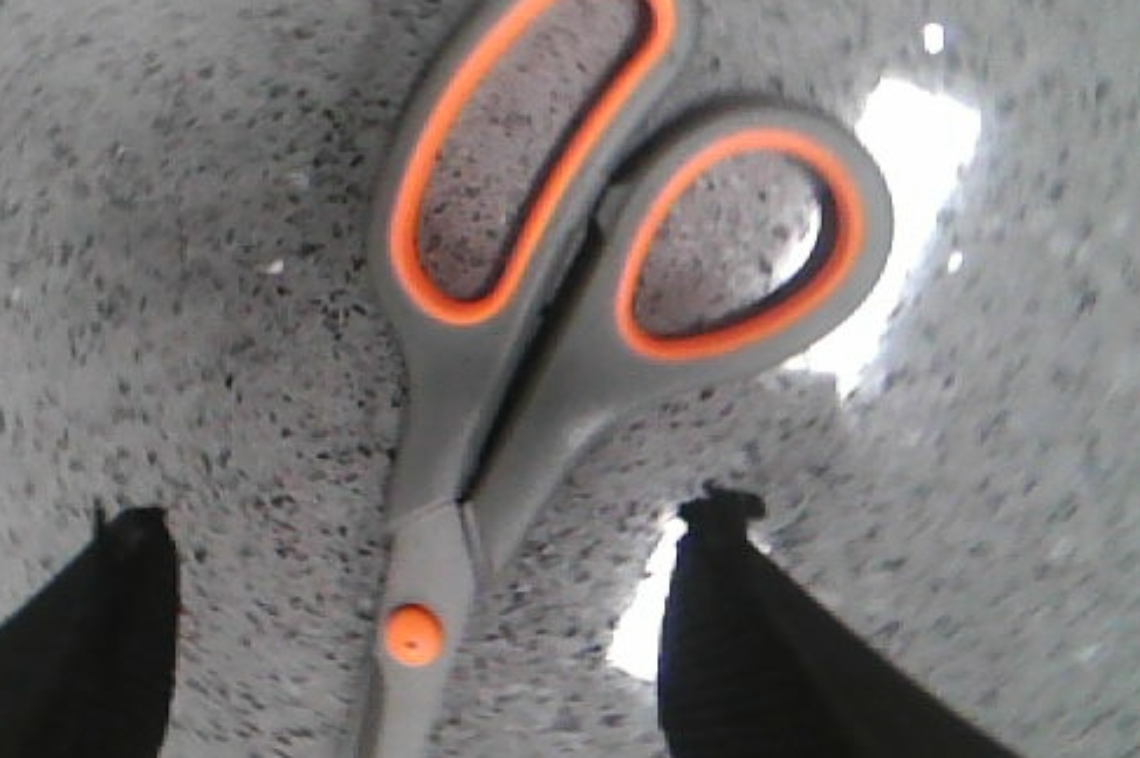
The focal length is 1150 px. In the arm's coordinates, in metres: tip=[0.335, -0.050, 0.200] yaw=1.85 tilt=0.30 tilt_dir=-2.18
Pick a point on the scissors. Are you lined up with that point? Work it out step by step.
Scissors: pixel (530, 363)
Going straight down, the gripper lands at: (500, 411)
Offset right in the picture ≈ 0.004 m
Offset up in the picture ≈ 0.007 m
Picture right, in the arm's axes = (cos(yaw), sin(yaw)) = (cos(1.85), sin(1.85)) = (-0.276, 0.961)
Picture up, in the arm's axes = (-sin(yaw), cos(yaw)) = (-0.961, -0.276)
Move = offset right × picture right + offset up × picture up = 0.004 × (-0.276, 0.961) + 0.007 × (-0.961, -0.276) = (-0.008, 0.002) m
New position = tip + move = (0.335, -0.050) + (-0.008, 0.002) = (0.327, -0.048) m
Length of the move = √((-0.008)² + 0.002²) = 0.008 m
Lined up (within 0.02 m)? 0.008 < 0.02, so yes
